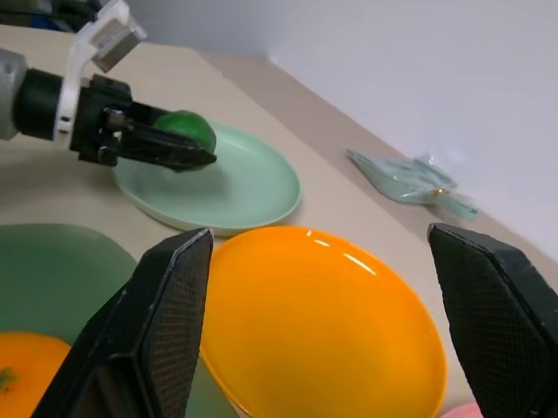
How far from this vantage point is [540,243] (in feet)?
1.76

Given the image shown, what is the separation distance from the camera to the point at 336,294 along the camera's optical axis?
334 millimetres

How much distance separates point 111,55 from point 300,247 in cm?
22.1

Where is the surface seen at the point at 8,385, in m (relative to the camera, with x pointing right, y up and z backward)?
(-0.110, -0.072, -0.156)

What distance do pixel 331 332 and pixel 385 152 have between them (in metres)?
0.42

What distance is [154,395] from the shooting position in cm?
6.1

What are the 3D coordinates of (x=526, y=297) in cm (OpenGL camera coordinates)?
(4.1, -1.5, -6.4)

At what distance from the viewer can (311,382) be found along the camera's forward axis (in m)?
0.26

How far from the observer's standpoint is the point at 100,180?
36.4 centimetres

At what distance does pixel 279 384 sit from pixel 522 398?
8.14 inches

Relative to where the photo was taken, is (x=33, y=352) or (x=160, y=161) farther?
(x=160, y=161)

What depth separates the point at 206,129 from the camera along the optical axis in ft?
1.11

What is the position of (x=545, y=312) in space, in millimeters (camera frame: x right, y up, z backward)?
(43, -17, -62)

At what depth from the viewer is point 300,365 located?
0.872 ft

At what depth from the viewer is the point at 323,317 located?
0.31 m

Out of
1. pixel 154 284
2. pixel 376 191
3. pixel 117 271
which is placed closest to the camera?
pixel 154 284

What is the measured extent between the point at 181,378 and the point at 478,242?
2.59 inches

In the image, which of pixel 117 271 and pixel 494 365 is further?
pixel 117 271

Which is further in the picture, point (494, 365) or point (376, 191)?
point (376, 191)

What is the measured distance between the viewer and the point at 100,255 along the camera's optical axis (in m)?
0.29

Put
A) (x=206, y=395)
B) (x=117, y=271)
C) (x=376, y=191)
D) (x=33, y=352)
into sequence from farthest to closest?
(x=376, y=191) > (x=117, y=271) > (x=206, y=395) > (x=33, y=352)

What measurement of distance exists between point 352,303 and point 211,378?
0.459ft

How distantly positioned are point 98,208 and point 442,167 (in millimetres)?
500
